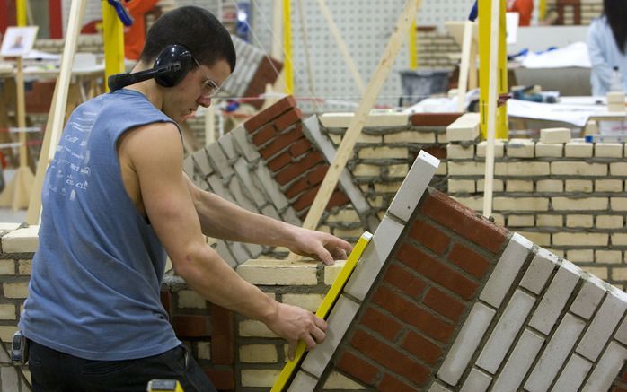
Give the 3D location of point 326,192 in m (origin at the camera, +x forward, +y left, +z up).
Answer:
(7.01, -0.05, 0.02)

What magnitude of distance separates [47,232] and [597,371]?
1.63 m

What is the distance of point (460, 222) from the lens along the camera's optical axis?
4639mm

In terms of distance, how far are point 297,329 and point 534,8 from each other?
20.5 metres

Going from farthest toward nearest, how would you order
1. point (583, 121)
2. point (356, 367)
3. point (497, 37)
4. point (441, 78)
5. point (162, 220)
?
1. point (441, 78)
2. point (583, 121)
3. point (497, 37)
4. point (356, 367)
5. point (162, 220)

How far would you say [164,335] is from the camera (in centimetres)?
426

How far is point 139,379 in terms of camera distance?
4177mm

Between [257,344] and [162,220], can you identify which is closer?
[162,220]

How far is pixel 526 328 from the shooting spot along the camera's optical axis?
15.5ft

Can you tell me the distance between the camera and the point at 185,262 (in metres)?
4.08

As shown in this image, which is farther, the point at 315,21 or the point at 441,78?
the point at 315,21

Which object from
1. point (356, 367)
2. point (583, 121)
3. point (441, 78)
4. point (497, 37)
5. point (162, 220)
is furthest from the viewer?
point (441, 78)

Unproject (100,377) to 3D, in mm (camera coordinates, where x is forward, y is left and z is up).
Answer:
(4161, 535, -455)

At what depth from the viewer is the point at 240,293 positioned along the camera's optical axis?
4.22 meters

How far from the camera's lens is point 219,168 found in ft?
32.0

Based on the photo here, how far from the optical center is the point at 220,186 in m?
9.78

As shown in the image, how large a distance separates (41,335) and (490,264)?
4.21 feet

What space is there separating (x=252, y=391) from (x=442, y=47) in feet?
64.3

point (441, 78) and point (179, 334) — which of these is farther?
point (441, 78)

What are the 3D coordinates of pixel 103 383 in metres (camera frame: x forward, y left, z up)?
(4.17, 0.53, -0.47)

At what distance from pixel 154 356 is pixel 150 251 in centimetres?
28

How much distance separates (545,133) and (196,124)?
47.9 ft

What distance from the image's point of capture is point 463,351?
478 centimetres
